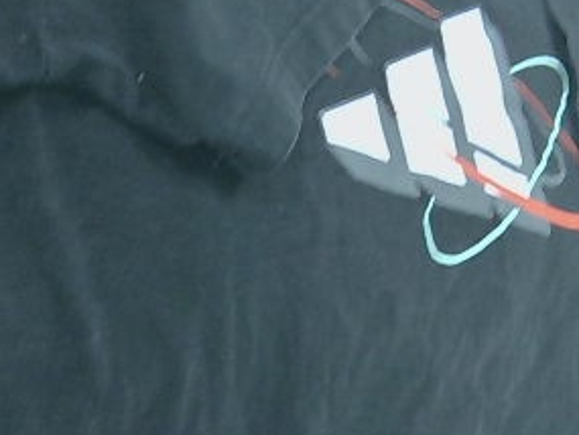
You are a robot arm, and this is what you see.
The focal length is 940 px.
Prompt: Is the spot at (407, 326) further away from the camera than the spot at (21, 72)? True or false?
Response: true

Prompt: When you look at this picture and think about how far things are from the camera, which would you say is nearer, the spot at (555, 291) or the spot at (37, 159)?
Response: spot at (37, 159)

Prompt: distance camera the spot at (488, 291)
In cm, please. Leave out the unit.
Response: 47.4

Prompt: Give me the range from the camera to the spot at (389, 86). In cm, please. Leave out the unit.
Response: 45.3

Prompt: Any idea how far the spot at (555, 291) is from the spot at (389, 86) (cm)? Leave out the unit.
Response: 15.4

